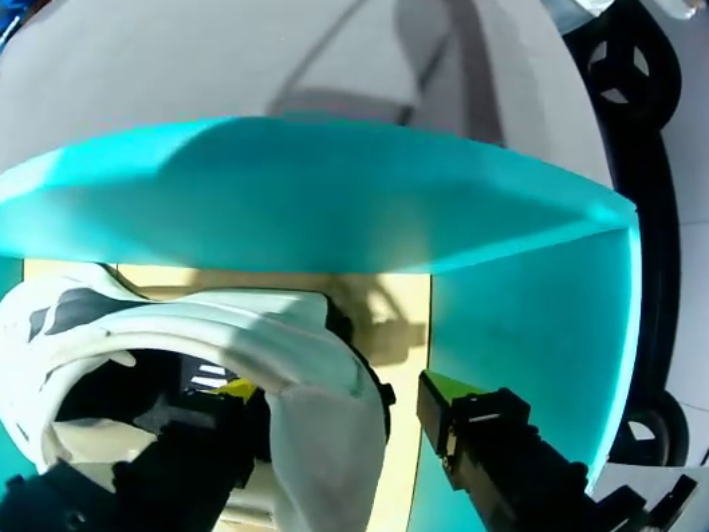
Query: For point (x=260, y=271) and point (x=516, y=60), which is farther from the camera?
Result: point (x=516, y=60)
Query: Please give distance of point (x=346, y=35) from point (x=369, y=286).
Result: 8.3 inches
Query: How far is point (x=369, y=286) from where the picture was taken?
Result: 6.8 inches
